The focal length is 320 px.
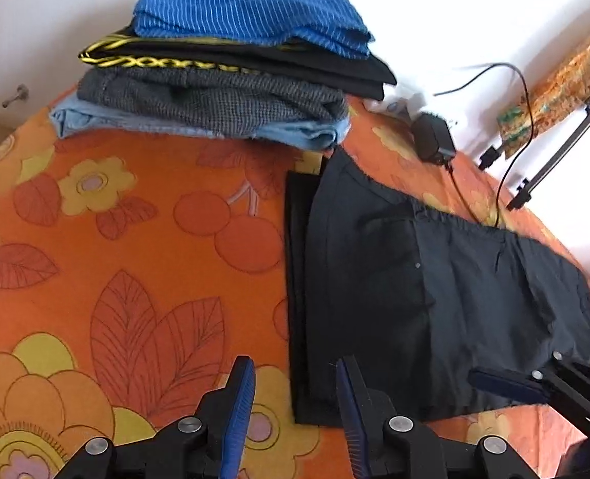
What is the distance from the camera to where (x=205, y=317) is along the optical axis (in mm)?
175

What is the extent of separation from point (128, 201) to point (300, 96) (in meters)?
0.144

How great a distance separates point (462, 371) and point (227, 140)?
11.00 inches

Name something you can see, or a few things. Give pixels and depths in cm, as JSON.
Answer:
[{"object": "black power adapter", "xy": [432, 138], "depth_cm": 36.5}, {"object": "black pants", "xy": [412, 297], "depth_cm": 23.0}, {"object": "orange floral cloth", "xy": [109, 261], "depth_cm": 17.2}]

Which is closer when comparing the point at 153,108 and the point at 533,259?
the point at 153,108

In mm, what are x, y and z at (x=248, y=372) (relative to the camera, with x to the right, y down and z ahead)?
(-16, 45, 101)

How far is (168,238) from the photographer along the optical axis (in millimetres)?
196

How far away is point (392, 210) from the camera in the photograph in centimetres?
27.5

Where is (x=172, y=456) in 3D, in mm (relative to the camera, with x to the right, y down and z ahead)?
(-30, 50, 57)

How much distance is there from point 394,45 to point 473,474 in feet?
1.610

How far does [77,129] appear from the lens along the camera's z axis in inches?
8.37

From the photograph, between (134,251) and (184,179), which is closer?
(134,251)

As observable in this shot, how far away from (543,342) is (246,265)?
12.88 inches

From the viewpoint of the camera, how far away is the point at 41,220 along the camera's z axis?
0.553ft

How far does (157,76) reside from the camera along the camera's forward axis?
19.4 cm

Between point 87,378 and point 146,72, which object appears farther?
point 146,72

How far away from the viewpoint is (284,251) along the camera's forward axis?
220 mm

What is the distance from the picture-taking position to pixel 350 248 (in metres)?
0.236
